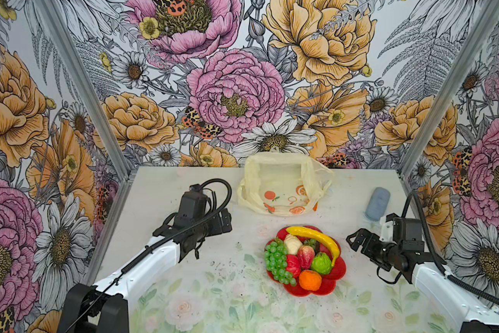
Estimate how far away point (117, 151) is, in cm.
116.5
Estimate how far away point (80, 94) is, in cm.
95.6
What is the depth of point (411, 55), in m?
0.918
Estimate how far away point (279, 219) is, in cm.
108.4
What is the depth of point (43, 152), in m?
0.795
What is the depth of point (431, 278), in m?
0.569
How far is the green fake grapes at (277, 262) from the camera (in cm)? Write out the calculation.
Edges: (271, 240), (283, 283)
Physical size ≈ 13.6 cm
Size in pixels = sqrt((283 - 271)^2 + (283 - 240)^2) = 45 px
Focal length ≈ 290 px
Distance = focal length * physical size / size in pixels = 290 * 13.6 / 45 = 87.6 cm
